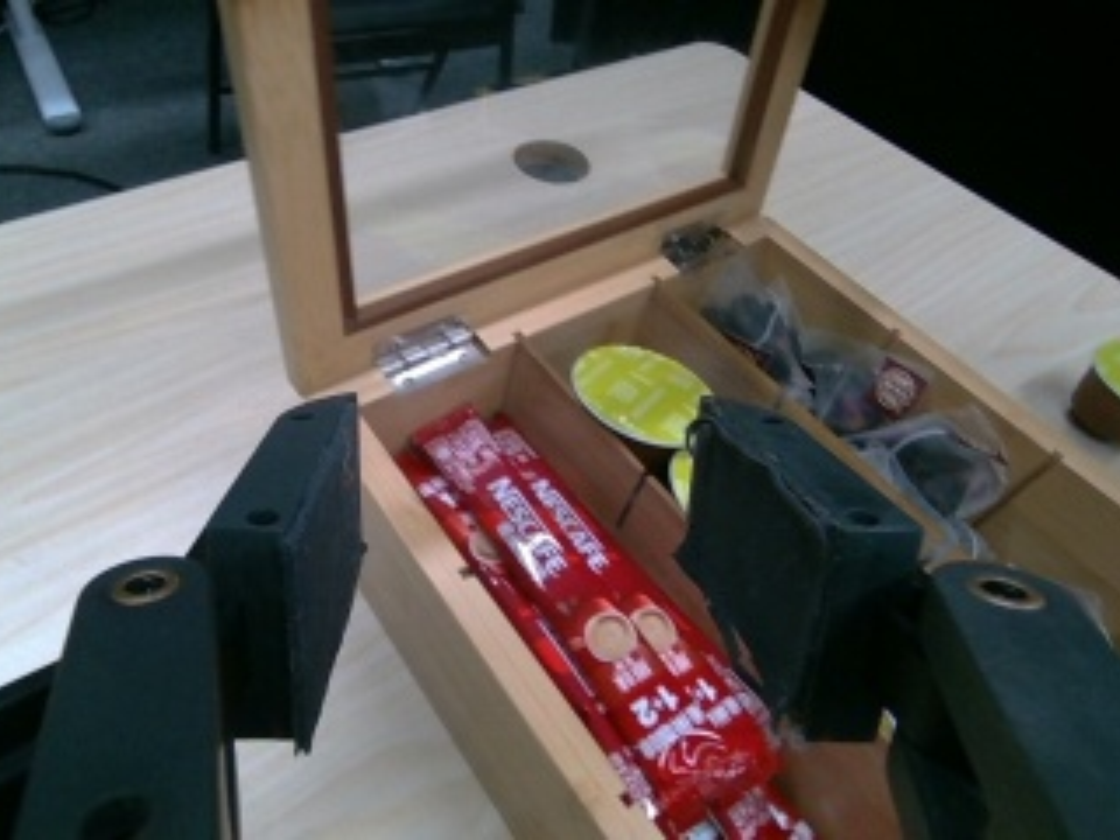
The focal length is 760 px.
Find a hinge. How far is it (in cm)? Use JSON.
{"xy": [435, 348], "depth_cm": 26.7}
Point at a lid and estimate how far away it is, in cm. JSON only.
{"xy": [446, 211], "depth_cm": 26.5}
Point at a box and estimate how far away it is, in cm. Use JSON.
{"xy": [512, 306], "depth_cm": 28.2}
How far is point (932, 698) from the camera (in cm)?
6.8
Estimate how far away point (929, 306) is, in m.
0.435
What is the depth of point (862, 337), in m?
0.312
